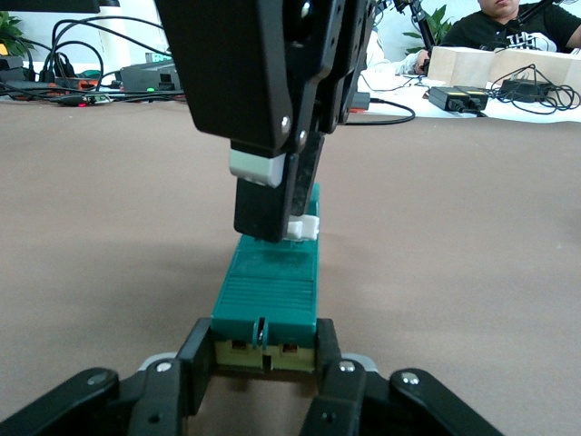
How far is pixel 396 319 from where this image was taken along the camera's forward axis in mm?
181

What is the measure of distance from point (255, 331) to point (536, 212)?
10.67 inches

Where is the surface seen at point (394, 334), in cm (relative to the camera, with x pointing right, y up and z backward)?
(4.9, -5.5, -17.1)

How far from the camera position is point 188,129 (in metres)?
0.490

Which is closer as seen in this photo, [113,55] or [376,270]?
[376,270]

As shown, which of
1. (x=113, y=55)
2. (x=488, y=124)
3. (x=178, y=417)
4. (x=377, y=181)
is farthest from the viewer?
(x=113, y=55)

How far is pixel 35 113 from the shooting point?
0.560m

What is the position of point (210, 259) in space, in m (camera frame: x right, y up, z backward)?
(-0.053, -0.024, -0.224)

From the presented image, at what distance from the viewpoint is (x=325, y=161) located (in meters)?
0.388

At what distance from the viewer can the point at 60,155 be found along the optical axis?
1.275 feet

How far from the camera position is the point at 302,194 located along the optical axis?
0.564 ft

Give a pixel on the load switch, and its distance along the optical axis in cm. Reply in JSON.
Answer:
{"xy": [269, 289], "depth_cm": 15.6}

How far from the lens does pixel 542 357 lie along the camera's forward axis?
0.161 meters

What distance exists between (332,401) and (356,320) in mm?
91

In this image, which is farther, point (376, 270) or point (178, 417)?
point (376, 270)

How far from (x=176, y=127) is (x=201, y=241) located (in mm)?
313

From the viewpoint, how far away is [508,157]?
413 millimetres

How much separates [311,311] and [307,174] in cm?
6.4
